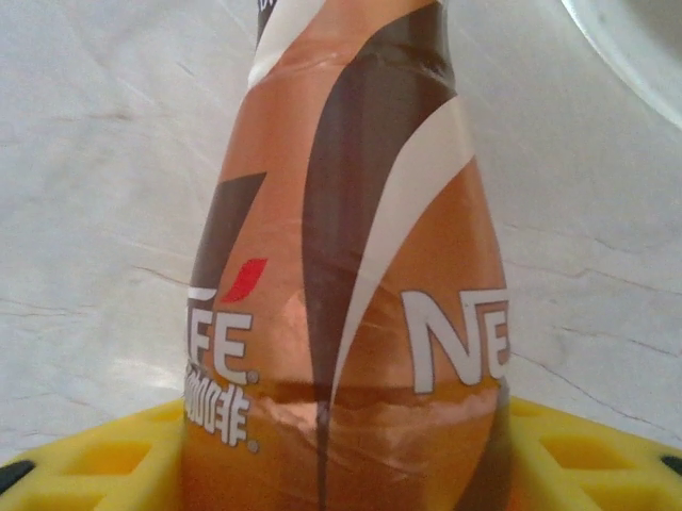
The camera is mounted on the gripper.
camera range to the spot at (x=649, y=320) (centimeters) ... 11.3
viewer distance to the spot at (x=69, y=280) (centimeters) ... 12.9
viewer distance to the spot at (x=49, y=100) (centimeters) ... 12.3
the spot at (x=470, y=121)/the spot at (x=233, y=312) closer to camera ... spot at (x=233, y=312)
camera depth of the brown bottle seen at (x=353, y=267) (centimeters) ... 5.9
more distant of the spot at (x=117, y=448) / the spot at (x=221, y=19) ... spot at (x=221, y=19)
